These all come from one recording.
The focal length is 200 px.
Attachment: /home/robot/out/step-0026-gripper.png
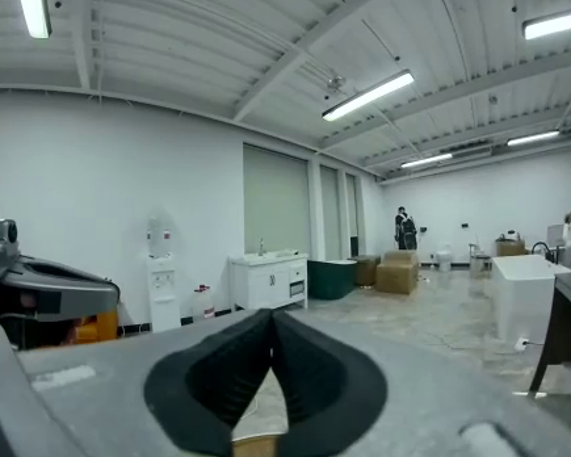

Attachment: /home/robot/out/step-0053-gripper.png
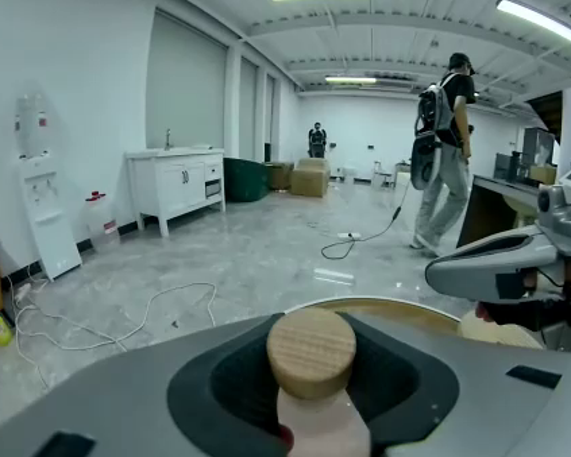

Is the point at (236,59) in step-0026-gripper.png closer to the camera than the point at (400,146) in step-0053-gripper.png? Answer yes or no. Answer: yes
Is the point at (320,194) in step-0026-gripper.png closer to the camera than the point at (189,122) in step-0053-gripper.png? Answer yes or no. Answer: no
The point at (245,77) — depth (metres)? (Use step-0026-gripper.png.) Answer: 1.96 meters
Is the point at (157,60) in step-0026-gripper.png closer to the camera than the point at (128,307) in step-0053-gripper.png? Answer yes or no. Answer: no
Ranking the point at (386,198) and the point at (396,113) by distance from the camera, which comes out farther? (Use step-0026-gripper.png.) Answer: the point at (386,198)
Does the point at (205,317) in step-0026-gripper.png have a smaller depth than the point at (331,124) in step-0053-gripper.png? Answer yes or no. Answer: yes
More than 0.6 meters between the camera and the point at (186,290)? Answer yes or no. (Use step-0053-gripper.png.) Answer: yes
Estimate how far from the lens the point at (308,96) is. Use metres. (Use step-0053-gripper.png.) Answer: 5.22 meters
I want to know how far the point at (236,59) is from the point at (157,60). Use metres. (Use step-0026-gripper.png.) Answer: 0.88 meters
